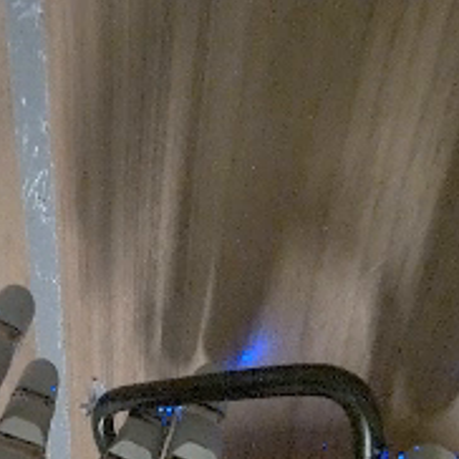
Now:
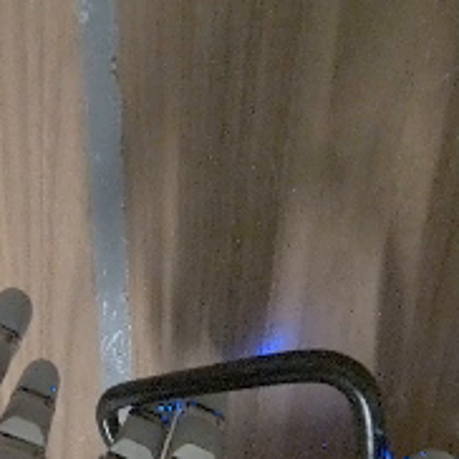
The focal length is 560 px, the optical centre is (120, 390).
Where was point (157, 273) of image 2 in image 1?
[80, 95]
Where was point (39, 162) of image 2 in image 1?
out of view
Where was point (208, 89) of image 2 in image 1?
out of view
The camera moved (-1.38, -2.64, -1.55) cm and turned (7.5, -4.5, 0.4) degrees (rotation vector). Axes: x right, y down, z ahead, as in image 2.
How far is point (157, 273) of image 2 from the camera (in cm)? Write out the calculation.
In image 1: (80, 95)
Lens distortion: small, but non-square pixels can throw off triangulation
Depth ≈ 22.6 cm
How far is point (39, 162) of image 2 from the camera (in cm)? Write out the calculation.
In image 1: out of view, so can't triangulate
Depth ≈ 24.8 cm
